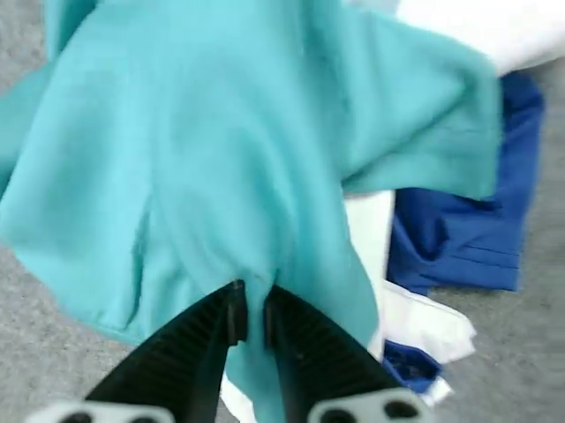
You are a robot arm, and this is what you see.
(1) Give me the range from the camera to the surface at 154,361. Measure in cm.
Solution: 8.8 cm
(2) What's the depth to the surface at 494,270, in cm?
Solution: 17.9 cm
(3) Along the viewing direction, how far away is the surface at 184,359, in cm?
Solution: 8.9 cm
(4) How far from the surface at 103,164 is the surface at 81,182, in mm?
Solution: 10 mm
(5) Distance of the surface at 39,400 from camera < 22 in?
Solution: Yes
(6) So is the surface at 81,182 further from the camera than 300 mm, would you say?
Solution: No
